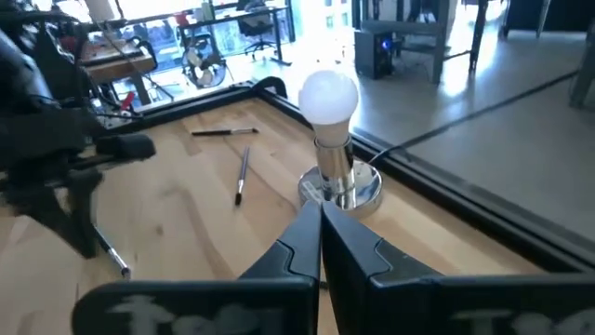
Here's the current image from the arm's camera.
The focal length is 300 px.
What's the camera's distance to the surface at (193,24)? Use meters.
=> 3.557 m
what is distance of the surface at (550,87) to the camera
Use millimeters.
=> 2616 mm
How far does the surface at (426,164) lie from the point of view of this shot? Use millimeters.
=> 1869 mm
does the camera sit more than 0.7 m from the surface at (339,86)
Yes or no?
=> no
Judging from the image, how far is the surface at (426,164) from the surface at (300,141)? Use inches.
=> 62.4 in
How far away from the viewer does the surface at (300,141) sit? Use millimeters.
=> 500 mm
